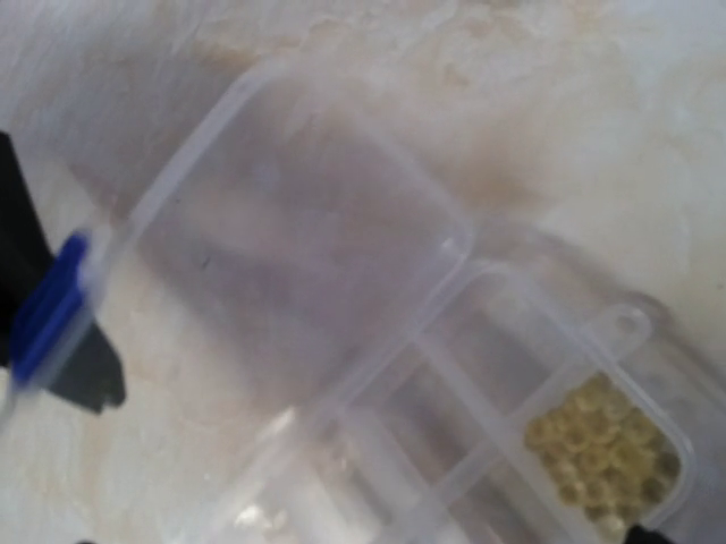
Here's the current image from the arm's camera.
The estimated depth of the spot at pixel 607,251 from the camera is 12.8 centimetres.
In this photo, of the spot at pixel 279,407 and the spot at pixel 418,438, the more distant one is the spot at pixel 279,407.
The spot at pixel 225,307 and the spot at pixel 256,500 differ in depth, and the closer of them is the spot at pixel 256,500.
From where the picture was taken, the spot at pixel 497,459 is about 12.7 centimetres away.
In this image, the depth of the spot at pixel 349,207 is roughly 17.3 centimetres.
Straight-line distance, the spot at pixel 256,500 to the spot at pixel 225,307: 6.4 centimetres.
